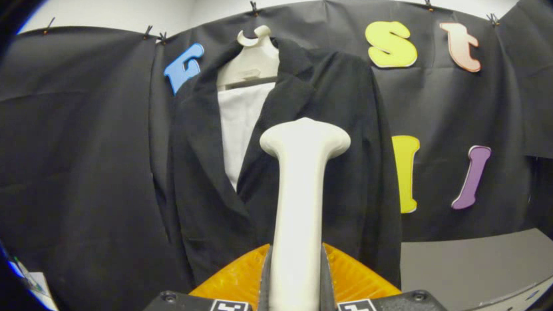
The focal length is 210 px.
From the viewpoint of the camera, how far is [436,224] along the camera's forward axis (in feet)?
1.957

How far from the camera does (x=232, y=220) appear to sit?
32.2 cm

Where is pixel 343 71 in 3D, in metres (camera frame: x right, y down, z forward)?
(0.099, -0.147, 0.291)

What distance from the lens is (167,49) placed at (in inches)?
37.97

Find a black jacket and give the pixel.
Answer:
(327, 164)

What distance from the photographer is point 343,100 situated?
0.927 feet

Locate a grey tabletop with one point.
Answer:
[479, 266]

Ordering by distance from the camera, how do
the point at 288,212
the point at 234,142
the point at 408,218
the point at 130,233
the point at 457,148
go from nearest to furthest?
the point at 288,212
the point at 234,142
the point at 457,148
the point at 408,218
the point at 130,233

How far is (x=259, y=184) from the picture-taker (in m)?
0.316

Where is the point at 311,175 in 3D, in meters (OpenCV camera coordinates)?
(0.024, 0.016, 0.145)

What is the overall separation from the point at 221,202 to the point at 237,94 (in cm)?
19.7

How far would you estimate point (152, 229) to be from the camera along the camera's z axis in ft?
3.076

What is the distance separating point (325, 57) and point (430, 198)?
0.660m

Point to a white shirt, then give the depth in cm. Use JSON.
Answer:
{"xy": [240, 123], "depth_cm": 33.3}

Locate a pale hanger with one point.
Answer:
(256, 54)

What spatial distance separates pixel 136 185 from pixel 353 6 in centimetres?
133.8

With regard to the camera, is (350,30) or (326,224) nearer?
(326,224)

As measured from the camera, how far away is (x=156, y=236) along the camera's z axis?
949mm

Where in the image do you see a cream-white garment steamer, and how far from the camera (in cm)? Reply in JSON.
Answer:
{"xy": [297, 210], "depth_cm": 12.8}

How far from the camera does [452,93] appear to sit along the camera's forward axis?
53.5 centimetres

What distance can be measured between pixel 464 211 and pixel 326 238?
2.312 feet

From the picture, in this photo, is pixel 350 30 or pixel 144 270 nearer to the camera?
pixel 350 30
